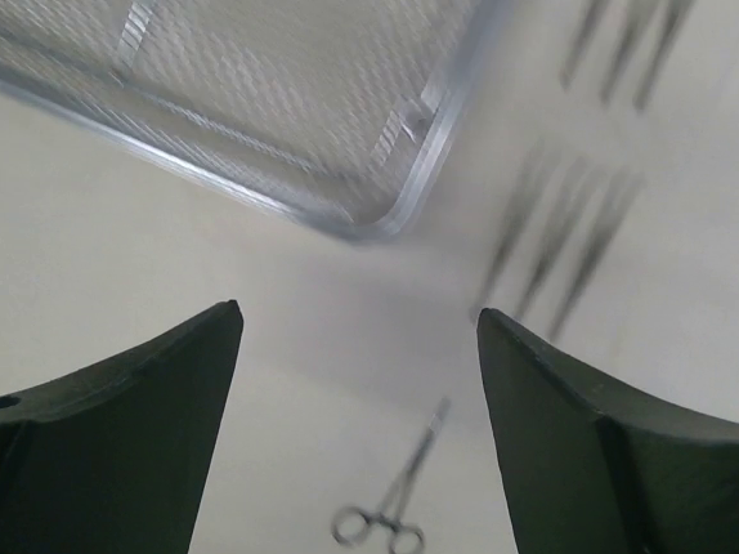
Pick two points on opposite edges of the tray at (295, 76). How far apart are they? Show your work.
Physical size: about 25.5 cm
Edges: (9, 92), (466, 92)
Apparent size = 466 - 9 = 457 px
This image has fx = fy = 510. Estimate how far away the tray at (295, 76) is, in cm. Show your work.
Distance = focal length * physical size / apparent size = 510 * 25.5 / 457 = 28.5 cm
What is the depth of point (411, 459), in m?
0.341
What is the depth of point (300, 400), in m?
0.326
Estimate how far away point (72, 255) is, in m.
0.295
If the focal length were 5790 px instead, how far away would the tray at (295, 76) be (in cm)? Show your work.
Distance = focal length * physical size / apparent size = 5790 * 25.5 / 457 = 323.1 cm
